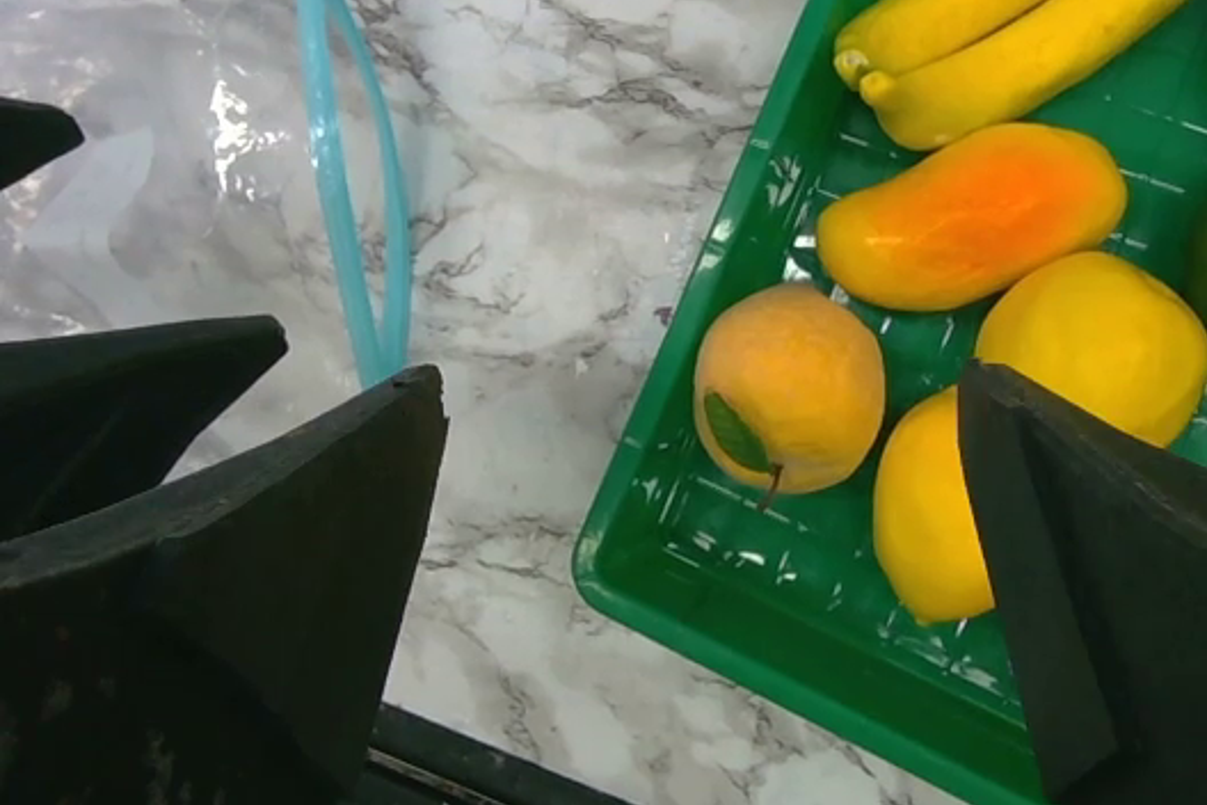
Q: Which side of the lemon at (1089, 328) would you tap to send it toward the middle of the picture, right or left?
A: Right
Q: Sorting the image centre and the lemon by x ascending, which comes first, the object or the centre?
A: The centre
